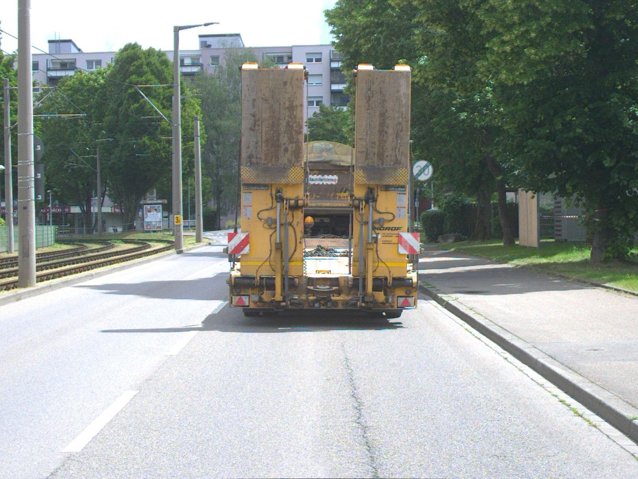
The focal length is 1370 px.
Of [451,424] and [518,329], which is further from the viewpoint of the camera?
[518,329]

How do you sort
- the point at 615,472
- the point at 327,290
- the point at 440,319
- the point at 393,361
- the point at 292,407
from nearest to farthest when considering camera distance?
the point at 615,472, the point at 292,407, the point at 393,361, the point at 327,290, the point at 440,319

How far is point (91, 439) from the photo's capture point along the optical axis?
9.23 m

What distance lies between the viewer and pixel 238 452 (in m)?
8.84

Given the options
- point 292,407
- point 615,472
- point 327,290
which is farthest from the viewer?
point 327,290

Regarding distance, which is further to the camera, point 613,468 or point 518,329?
point 518,329

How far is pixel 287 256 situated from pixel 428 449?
8.84 m

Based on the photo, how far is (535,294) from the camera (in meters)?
23.4

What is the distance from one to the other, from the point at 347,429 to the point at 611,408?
2.06 metres

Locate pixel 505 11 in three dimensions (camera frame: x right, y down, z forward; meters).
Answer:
(4.61, -5.58, 33.60)

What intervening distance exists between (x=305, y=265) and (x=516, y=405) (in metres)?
6.98

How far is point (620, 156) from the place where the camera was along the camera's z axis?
29173mm

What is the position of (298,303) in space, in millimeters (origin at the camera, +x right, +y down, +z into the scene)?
(-264, 835, 17812)

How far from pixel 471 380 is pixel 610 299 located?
921 cm

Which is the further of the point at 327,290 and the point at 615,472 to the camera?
the point at 327,290

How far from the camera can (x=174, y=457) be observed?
28.4 feet

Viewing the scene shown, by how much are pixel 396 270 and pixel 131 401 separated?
285 inches

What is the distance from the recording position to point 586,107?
29928 mm

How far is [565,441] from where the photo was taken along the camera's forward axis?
9.28 metres

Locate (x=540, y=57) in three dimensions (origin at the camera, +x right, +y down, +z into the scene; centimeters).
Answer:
(453, -370, 2793)

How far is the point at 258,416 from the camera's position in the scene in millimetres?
10402

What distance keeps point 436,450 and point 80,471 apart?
231cm

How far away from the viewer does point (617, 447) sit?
358 inches
